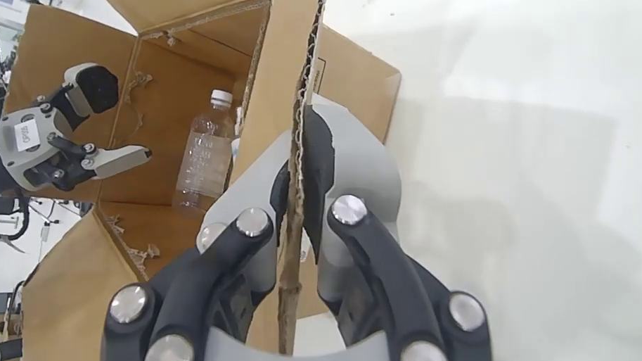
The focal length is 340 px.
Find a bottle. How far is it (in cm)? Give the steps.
Location: (207, 157)
Edges: (193, 212), (224, 91)
Size in pixels = sqrt((224 - 193)**2 + (212 - 91)**2) = 125 px
Actual size ~ 16.5 cm
Distance from the camera = focal length * actual size / size in pixels = 340 * 16.5 / 125 = 44.9 cm
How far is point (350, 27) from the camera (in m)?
0.376
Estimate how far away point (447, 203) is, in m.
0.265
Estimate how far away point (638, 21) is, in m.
0.195
